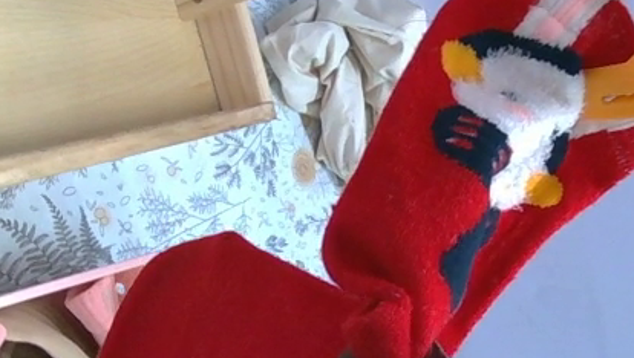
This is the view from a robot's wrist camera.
Question: Distance of the spot at 317,8 from the lens?
A) 679 mm B) 1090 mm C) 423 mm
Answer: A

Question: Tell me the depth offset from the spot at 411,328 to the spot at 62,236.
A) 345 mm B) 698 mm
Answer: A

Question: Tell me the distance from the viewpoint to the spot at 179,86.
A) 352 mm B) 570 mm
Answer: B

Question: what's the real distance the spot at 411,328 to the spot at 311,80
A) 1936 mm B) 1044 mm C) 304 mm D) 563 mm
Answer: D

Question: Guess how far the spot at 83,282 is from the lens.
A) 780 mm B) 378 mm C) 3308 mm D) 1606 mm
Answer: B

Question: What's the camera's distance to the spot at 506,84?
A) 85 mm B) 49 mm C) 147 mm
Answer: C

Question: What depth would a depth sensor at the camera report for the spot at 311,80?
A) 672 mm B) 367 mm
Answer: A

